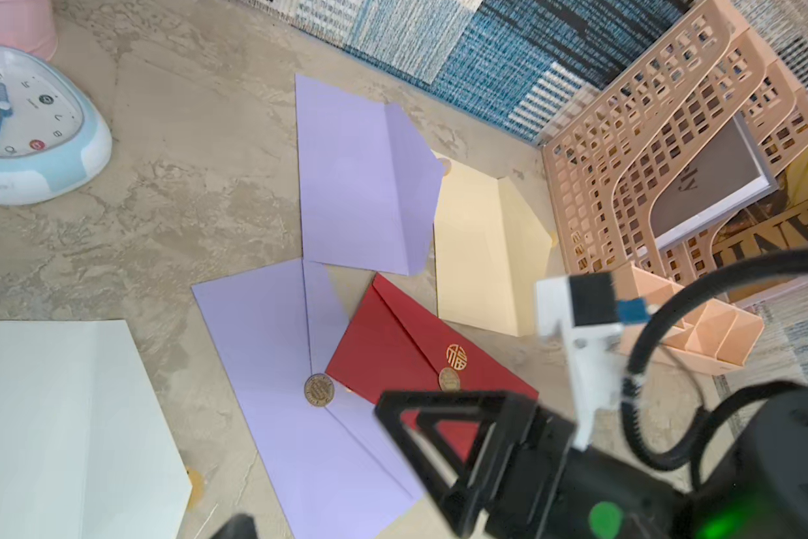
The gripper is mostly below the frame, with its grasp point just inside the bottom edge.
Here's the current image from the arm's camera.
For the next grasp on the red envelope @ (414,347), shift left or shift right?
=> For alignment with the red envelope @ (414,347), the direction of travel is left.
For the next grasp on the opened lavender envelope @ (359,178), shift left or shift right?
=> For alignment with the opened lavender envelope @ (359,178), the direction of travel is left.
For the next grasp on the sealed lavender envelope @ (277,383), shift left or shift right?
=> For alignment with the sealed lavender envelope @ (277,383), the direction of travel is left.
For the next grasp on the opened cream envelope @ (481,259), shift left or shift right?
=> For alignment with the opened cream envelope @ (481,259), the direction of travel is right.
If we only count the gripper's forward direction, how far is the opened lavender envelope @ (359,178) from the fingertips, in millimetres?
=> Ignoring sideways offset, the opened lavender envelope @ (359,178) is ahead of the fingertips along the tool axis by 400 millimetres.
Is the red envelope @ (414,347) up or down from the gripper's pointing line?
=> For pointing at the red envelope @ (414,347), the required vertical shift in gripper coordinates is down.
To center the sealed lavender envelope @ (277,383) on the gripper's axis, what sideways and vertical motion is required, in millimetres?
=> Aligning the claw with the sealed lavender envelope @ (277,383) in the gripper's frame takes 126 millimetres left and 124 millimetres down.
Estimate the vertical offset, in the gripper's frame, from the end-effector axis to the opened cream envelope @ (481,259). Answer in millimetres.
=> The up/down offset of the opened cream envelope @ (481,259) from the tool axis, in the gripper's own frame, is 119 millimetres down.
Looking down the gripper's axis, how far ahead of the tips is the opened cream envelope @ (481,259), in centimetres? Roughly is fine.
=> In the gripper's forward direction, the gap from the tips to the opened cream envelope @ (481,259) measures 42 centimetres.
